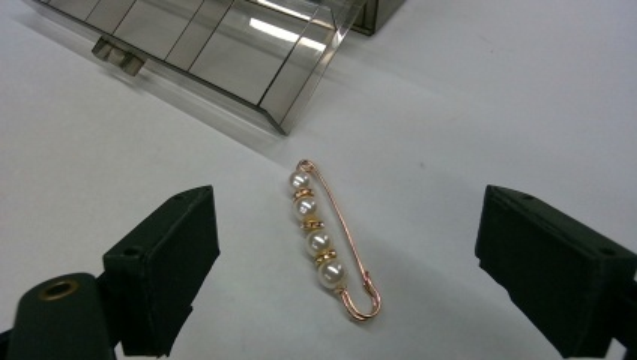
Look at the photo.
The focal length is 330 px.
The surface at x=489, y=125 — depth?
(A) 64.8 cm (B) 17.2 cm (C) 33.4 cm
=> (B)
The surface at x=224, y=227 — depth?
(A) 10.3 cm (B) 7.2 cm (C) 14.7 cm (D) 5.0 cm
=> (C)
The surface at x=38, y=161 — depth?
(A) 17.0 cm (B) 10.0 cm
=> (A)
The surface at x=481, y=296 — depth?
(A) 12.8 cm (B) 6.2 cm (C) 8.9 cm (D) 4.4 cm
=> (A)
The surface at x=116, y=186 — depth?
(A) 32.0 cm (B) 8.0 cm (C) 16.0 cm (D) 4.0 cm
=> (C)
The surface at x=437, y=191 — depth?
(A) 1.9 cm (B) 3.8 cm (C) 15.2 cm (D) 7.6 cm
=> (C)
